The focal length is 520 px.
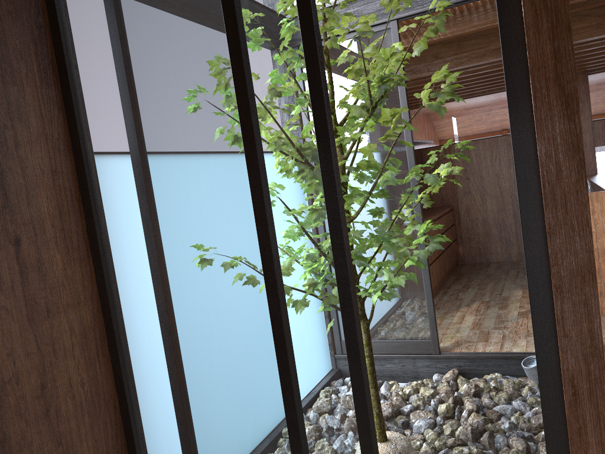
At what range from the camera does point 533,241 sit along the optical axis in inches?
53.9

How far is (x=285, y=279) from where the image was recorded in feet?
5.63

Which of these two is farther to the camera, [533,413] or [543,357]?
[533,413]

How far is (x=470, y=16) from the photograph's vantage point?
4.07m

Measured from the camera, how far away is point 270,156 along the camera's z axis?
167 cm

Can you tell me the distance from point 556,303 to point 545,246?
0.15 m

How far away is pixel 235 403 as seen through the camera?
181 cm

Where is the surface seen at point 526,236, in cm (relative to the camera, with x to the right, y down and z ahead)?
(56, 2, 137)

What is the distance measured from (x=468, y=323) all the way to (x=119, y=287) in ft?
10.1

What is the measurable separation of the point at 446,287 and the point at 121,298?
427cm

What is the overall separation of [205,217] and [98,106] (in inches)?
23.0

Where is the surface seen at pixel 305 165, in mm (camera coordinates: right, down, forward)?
(-17, -200, 1632)

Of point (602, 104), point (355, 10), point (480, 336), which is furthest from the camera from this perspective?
point (602, 104)

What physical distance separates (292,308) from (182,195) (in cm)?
53

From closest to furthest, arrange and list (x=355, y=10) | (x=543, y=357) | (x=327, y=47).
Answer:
(x=543, y=357) < (x=327, y=47) < (x=355, y=10)

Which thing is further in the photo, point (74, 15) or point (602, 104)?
point (602, 104)

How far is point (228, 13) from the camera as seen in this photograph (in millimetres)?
1594

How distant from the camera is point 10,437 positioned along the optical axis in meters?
1.61

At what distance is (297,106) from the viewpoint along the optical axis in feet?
5.30

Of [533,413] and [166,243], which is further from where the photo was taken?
[533,413]

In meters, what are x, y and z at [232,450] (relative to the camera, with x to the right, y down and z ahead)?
(-0.28, 0.78, 1.84)

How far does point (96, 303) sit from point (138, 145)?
0.62 m

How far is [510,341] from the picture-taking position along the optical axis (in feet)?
12.1
